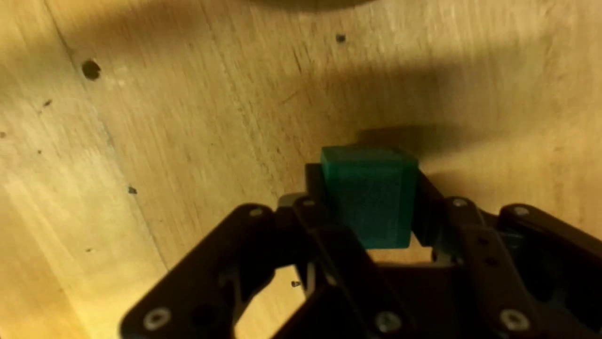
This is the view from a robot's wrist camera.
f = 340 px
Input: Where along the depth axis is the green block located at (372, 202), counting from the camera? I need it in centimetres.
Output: 14.5 cm
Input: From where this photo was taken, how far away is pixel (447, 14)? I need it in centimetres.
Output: 16.8 cm
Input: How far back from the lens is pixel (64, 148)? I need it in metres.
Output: 0.201 m
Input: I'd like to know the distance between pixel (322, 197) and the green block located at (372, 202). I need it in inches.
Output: 1.0 in
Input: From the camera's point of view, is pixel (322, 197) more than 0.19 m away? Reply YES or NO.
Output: NO
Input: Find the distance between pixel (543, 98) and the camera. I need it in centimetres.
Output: 17.6 cm
